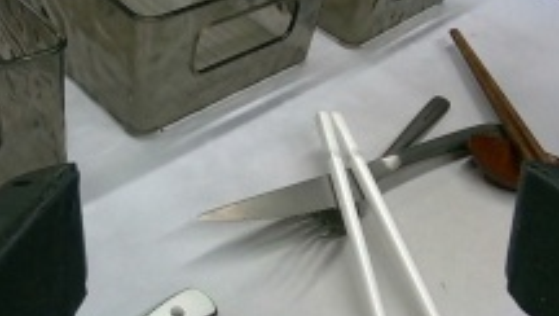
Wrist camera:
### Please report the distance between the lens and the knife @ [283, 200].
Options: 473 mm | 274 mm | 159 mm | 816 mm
274 mm

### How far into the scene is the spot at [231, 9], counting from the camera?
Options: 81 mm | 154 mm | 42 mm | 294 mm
294 mm

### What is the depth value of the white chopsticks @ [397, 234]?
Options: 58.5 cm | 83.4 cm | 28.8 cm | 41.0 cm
28.8 cm

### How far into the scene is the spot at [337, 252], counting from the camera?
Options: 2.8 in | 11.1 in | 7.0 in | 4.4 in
11.1 in

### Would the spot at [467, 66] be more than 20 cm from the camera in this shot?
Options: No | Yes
Yes

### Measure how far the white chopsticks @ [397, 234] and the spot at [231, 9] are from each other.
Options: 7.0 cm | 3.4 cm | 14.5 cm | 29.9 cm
14.5 cm

